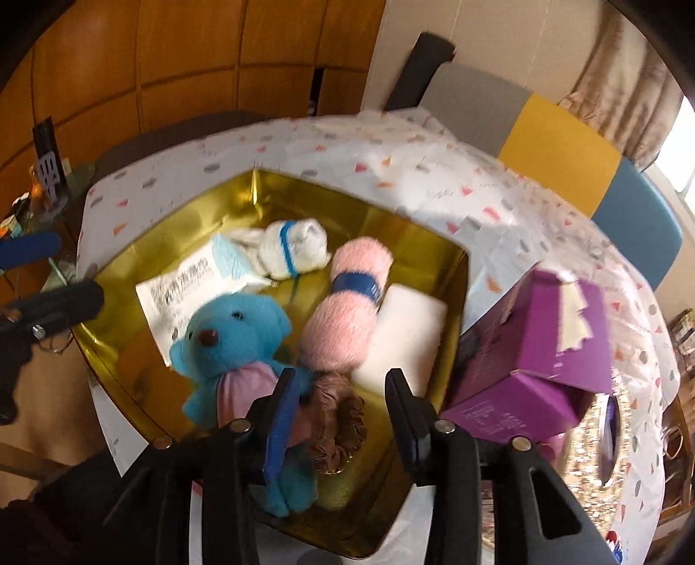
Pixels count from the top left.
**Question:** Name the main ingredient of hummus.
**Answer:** Chickpeas.

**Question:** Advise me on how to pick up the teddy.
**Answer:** Grip its soft body gently.

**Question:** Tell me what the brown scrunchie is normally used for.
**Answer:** It is normally used for tying back hair.

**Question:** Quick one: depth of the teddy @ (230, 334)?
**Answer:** The camera is 142 millimeters from the teddy @ (230, 334).

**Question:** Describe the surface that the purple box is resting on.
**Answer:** It is a table covered with a pale cloth that has a pattern of small colourful shapes.

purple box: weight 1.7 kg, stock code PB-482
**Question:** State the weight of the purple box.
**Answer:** The purple box weighs 1.7 kg.

